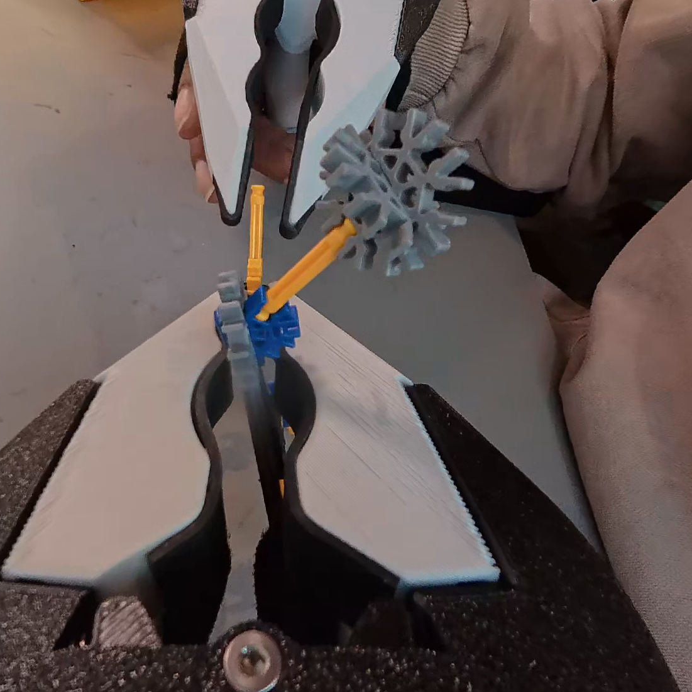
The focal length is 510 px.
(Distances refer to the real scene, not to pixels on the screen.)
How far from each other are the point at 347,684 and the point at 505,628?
0.071 ft

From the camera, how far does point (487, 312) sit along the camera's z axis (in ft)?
1.049

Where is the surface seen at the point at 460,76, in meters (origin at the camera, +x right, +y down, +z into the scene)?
(0.065, -0.166, 0.326)

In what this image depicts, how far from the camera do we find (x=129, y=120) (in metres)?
0.260

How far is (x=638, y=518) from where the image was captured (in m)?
0.244

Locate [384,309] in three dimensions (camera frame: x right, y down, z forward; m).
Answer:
(0.016, -0.020, 0.275)

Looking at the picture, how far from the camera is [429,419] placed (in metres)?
0.093

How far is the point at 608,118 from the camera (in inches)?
14.74

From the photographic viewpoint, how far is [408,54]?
0.164 m

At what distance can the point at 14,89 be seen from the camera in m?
0.230

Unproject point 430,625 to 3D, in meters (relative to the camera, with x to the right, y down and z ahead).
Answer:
(0.009, 0.033, 0.063)

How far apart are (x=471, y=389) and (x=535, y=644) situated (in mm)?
215

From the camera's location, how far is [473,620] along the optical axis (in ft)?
0.209

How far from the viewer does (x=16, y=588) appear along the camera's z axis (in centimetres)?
5.7
